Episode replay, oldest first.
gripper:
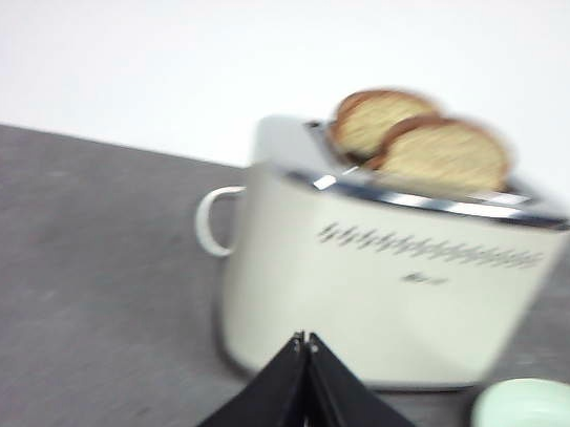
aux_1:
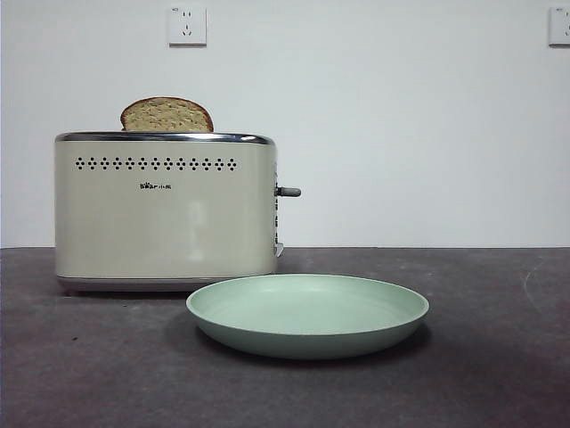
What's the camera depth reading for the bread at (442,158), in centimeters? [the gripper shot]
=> 33.4 centimeters.
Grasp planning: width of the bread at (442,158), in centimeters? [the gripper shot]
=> 4.5 centimeters.
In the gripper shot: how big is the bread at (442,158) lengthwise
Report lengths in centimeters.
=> 9.3 centimeters.
